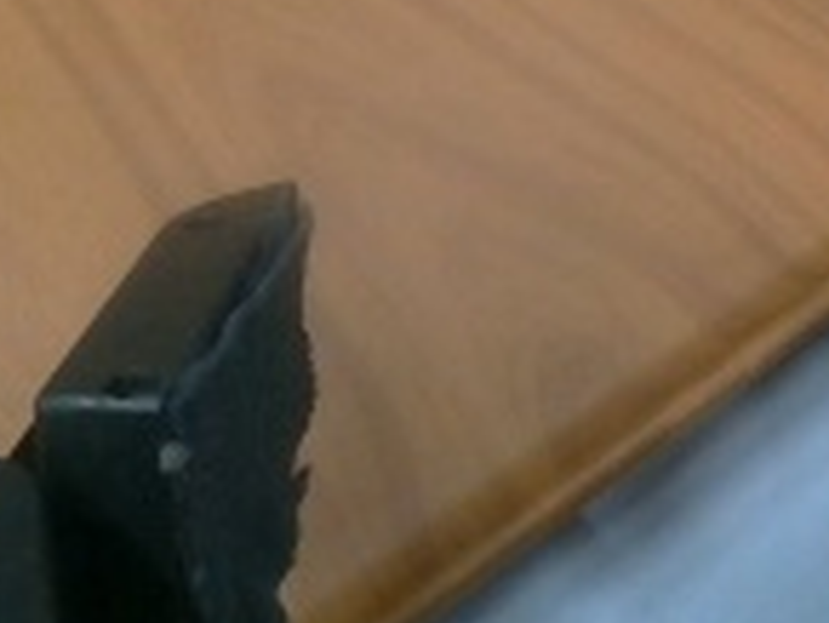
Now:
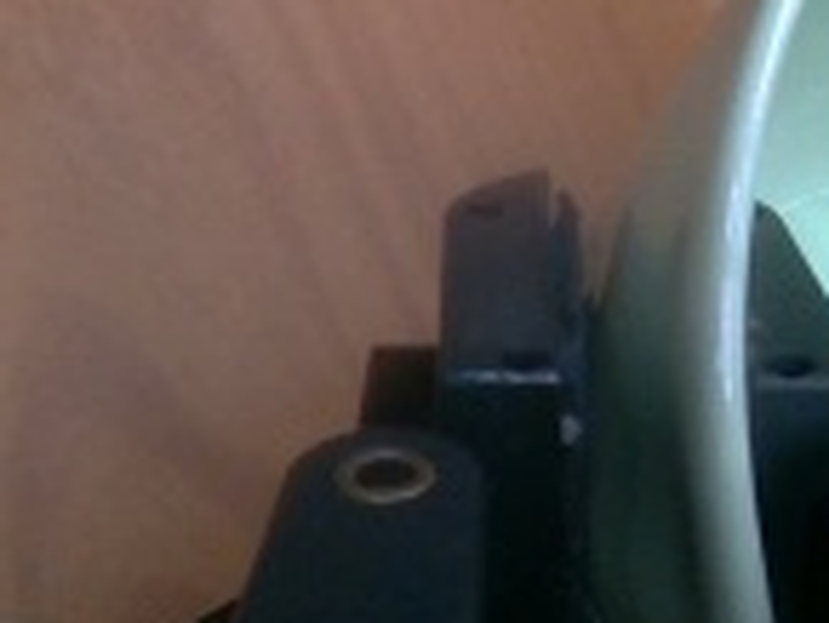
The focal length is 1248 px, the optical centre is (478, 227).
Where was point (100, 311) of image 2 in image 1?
out of view
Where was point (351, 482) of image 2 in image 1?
on the gripper
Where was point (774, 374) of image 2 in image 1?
on the gripper
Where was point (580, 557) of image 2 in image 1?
on the gripper
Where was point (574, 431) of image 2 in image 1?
on the gripper
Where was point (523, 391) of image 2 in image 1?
on the gripper
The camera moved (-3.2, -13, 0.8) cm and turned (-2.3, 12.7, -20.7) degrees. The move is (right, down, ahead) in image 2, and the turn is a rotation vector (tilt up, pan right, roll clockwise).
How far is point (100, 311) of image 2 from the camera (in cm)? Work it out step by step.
Match in image 1: out of view, so can't triangulate
Estimated depth ≈ 15.9 cm
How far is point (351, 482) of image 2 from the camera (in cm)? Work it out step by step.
Match in image 1: it moves with the camera, so can't triangulate
Estimated depth ≈ 7.3 cm
